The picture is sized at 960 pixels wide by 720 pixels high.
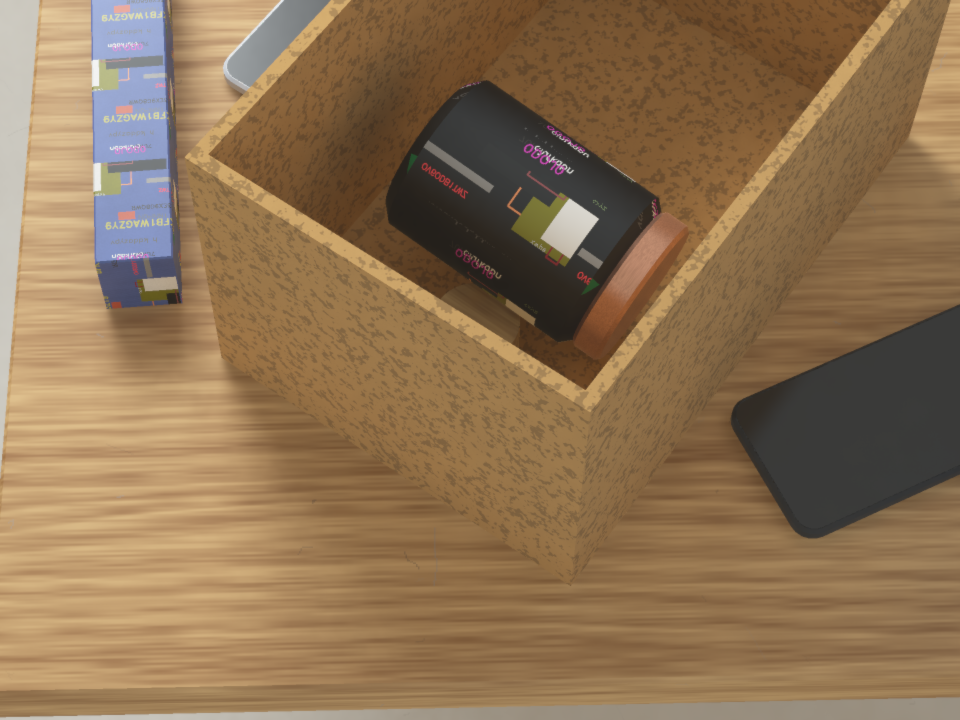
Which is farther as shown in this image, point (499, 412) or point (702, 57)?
point (702, 57)

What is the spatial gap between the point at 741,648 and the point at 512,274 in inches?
7.65

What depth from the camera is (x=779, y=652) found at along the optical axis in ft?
3.343

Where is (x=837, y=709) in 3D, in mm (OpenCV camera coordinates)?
(256, 250, 1647)

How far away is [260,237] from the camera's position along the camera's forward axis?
0.952 m

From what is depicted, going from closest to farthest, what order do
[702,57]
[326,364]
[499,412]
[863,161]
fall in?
1. [499,412]
2. [326,364]
3. [863,161]
4. [702,57]

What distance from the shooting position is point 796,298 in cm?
110.6

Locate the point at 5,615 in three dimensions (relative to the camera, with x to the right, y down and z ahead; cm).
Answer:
(-21.1, 11.4, 102.4)

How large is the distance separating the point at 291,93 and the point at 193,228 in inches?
6.47

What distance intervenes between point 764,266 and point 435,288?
0.558 ft

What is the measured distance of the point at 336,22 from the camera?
97.7 cm

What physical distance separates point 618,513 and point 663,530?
0.081ft

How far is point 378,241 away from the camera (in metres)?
1.116

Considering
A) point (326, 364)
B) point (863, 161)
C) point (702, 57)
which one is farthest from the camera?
point (702, 57)

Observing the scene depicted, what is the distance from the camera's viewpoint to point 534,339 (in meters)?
1.090

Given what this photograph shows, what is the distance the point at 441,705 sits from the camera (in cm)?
103.2

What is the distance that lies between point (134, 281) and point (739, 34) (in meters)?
0.331

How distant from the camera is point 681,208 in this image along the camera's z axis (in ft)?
3.696

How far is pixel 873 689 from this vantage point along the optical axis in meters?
1.028

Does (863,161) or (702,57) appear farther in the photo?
(702,57)

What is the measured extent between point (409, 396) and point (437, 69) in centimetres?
19.8

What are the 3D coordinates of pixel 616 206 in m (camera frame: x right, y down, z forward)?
(0.060, -0.067, 1.008)
